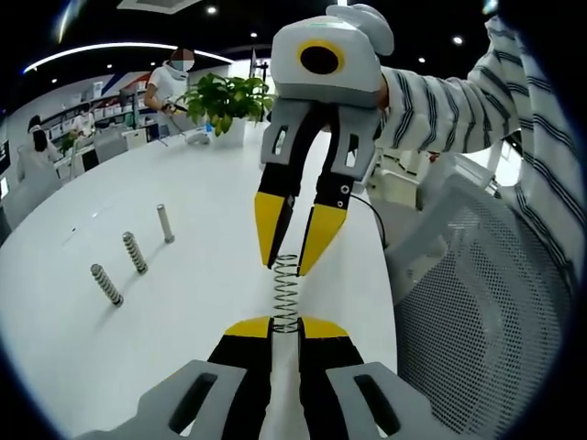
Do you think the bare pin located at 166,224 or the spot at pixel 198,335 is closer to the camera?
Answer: Closer: the spot at pixel 198,335
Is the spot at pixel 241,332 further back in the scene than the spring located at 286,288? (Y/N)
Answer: N
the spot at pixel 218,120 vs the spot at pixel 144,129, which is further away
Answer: It's the spot at pixel 144,129.
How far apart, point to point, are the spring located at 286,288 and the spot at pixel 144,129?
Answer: About 341.9 centimetres.
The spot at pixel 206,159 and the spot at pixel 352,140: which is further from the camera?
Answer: That's the spot at pixel 206,159.
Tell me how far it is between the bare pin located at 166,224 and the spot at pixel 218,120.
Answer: About 55.0 centimetres, straight-line.
